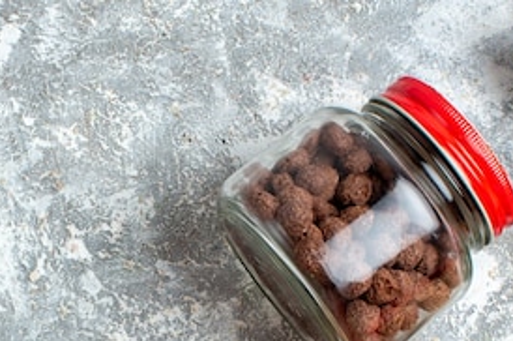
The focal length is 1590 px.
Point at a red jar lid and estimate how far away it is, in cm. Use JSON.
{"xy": [459, 147], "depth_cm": 68.1}
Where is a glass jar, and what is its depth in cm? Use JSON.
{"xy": [369, 220], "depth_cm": 68.4}
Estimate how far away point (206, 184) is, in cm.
77.1
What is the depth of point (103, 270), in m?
0.769
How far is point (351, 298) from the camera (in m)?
0.692
